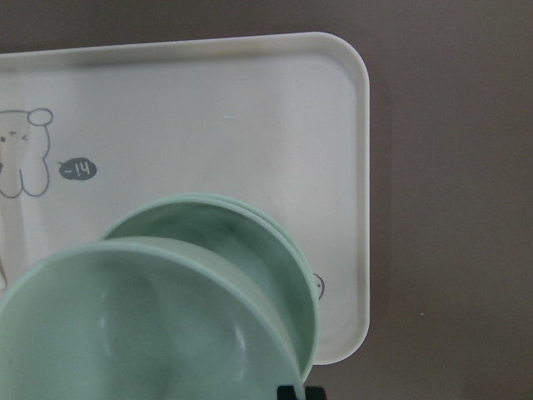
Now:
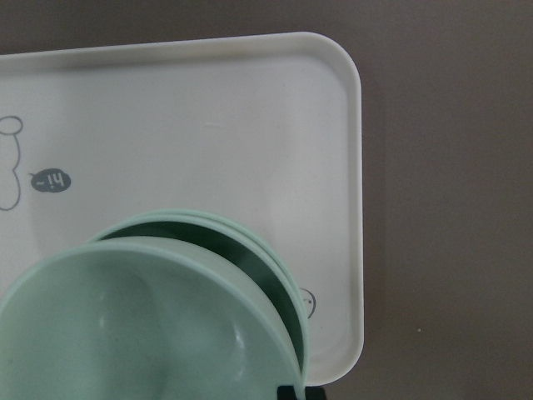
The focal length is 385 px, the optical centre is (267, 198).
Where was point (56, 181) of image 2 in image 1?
[83, 169]
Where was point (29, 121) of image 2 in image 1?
[59, 113]
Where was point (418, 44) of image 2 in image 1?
[423, 44]
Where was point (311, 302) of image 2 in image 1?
[319, 285]
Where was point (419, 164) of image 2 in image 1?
[423, 157]
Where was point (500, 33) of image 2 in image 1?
[501, 34]
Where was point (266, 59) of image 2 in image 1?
[280, 57]
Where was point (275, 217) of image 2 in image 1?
[287, 205]
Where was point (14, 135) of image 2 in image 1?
[45, 126]
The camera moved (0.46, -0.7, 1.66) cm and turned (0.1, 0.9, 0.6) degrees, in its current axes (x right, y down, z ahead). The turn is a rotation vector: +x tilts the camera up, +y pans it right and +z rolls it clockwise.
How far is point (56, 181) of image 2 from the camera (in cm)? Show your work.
Same point in image 1: (83, 169)
Lens distortion: small
Without the rotation = (83, 169) rotated by (-0.1, -0.9, -0.6) degrees = (75, 171)
Shift in x = 75 − 56 = 19 px
Pixels from centre = 75 − 267 = -192 px
Depth = (focal length × move right − pixels from centre × move ahead) / shift = (385 × 0.46 − (-192) × 1.66) / 19 = (177.1 − (-318.72)) / 19 = 495.82 / 19 = 26.1 cm
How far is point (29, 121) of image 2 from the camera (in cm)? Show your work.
Same point in image 1: (59, 113)
Lens distortion: small
Without the rotation = (59, 113) rotated by (-0.1, -0.9, -0.6) degrees = (50, 115)
Shift in x = 50 − 29 = 21 px
Pixels from centre = 50 − 267 = -217 px
Depth = (focal length × move right − pixels from centre × move ahead) / shift = (385 × 0.46 − (-217) × 1.66) / 21 = (177.1 − (-360.22)) / 21 = 537.32 / 21 = 25.6 cm
